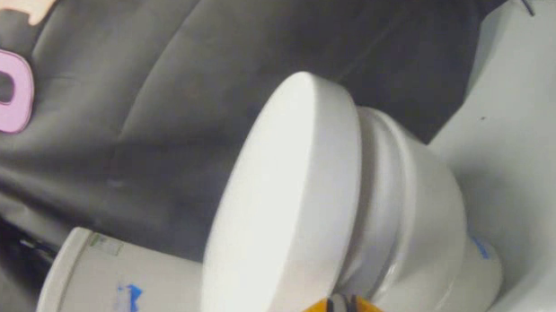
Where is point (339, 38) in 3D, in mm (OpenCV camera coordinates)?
(119, -299, 587)

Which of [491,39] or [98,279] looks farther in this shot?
[491,39]

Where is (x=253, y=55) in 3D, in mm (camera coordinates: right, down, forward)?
(-61, -250, 606)

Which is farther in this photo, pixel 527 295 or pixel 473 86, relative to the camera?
pixel 473 86

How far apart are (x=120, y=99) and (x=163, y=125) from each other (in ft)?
0.46

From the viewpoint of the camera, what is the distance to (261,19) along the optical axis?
1.847 ft

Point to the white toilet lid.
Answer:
(285, 218)

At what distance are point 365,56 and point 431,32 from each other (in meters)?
0.18

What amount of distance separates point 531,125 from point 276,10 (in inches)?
22.78

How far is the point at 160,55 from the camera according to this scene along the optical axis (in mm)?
595

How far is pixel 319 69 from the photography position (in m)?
0.63

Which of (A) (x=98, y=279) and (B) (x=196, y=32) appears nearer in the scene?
(A) (x=98, y=279)

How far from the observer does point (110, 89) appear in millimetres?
628

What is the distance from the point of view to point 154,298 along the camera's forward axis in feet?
1.42

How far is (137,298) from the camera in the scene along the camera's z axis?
0.42 meters

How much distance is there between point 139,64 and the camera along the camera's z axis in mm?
602

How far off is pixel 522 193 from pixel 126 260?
733 millimetres

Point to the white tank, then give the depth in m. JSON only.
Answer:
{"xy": [118, 306], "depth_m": 0.380}

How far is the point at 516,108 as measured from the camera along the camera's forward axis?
46.4 cm
